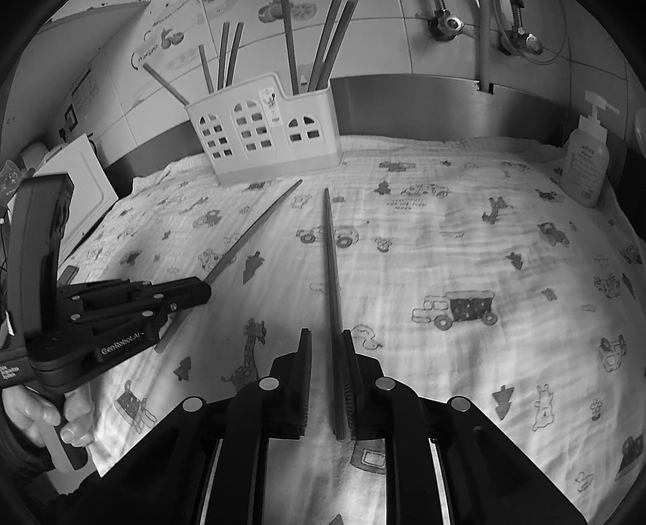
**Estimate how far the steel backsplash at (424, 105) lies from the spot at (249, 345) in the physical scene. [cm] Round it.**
About 40cm.

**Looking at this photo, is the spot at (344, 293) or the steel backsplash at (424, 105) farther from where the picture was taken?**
The steel backsplash at (424, 105).

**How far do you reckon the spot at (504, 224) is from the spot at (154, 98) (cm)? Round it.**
About 67cm.

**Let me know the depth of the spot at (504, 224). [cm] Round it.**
About 18cm.

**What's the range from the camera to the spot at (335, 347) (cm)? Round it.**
About 14cm.

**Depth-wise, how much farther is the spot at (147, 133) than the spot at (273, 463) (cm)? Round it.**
About 33cm.

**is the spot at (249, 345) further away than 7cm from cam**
Yes.

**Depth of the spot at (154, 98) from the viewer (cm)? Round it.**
About 36cm.

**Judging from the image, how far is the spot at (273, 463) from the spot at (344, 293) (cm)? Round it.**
About 11cm.

